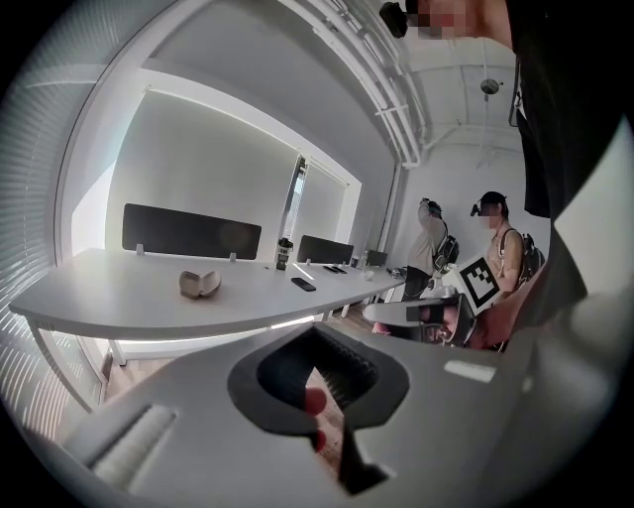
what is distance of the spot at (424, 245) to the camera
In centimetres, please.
Around 156.7 cm
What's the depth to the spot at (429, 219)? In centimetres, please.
Around 155.1 cm
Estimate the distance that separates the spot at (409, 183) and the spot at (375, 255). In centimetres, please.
Around 183.3 cm
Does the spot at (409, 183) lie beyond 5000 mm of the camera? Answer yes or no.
No
